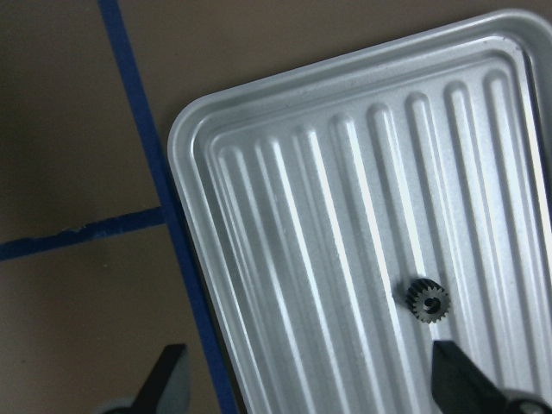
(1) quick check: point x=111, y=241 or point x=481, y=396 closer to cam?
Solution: point x=481, y=396
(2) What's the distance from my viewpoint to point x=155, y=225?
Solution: 22.9 cm from the camera.
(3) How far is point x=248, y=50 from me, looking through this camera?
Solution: 21.0 cm, roughly.
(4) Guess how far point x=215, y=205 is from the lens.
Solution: About 22.1 cm.
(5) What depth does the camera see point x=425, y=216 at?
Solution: Approximately 22.1 cm.
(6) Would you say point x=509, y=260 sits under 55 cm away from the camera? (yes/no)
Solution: Yes.
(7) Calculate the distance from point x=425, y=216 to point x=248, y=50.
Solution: My estimate is 13.1 cm.
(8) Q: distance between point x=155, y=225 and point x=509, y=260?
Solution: Roughly 20.2 cm in a straight line.
